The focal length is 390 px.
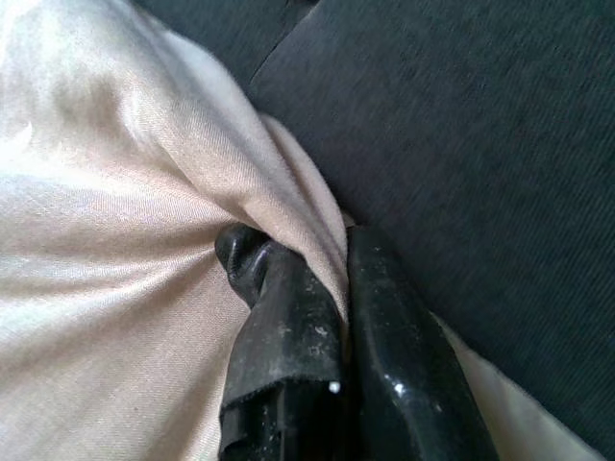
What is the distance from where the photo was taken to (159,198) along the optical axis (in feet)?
0.320

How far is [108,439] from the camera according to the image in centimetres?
8.6

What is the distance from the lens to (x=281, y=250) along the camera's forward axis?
0.072 m

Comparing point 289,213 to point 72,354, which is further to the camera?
point 72,354

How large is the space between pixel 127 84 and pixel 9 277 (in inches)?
2.44

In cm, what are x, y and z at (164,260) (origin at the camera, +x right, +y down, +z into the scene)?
(-3.6, 0.9, 10.0)

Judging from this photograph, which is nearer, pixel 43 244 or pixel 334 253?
pixel 334 253

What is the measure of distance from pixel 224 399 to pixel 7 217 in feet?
0.289

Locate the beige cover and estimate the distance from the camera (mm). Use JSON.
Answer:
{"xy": [144, 192], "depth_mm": 99}

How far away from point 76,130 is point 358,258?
84mm

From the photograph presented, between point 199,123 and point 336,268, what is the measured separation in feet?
0.143

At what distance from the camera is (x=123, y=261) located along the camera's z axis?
10.0 centimetres

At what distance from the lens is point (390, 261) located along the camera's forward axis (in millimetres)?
70

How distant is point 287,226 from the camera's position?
72mm

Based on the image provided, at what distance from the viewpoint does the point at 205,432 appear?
8.6cm

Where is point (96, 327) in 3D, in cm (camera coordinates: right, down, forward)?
(-5.2, 2.6, 9.7)

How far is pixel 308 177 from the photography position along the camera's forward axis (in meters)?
0.087
